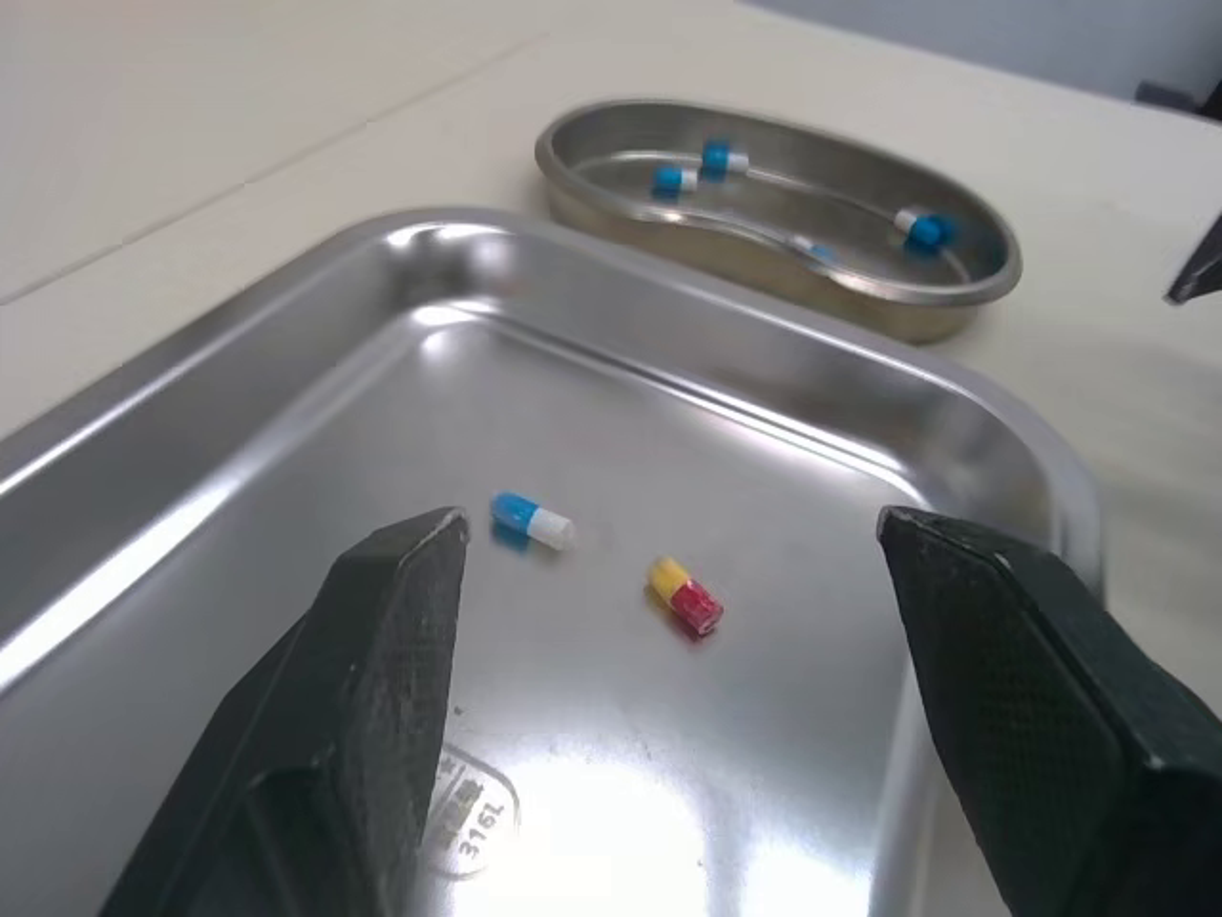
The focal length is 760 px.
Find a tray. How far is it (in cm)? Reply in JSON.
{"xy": [846, 272], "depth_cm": 23.5}
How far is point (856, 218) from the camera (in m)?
0.312
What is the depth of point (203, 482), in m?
0.175
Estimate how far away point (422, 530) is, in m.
0.092
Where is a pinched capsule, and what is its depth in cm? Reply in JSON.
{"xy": [684, 597], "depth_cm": 16.6}
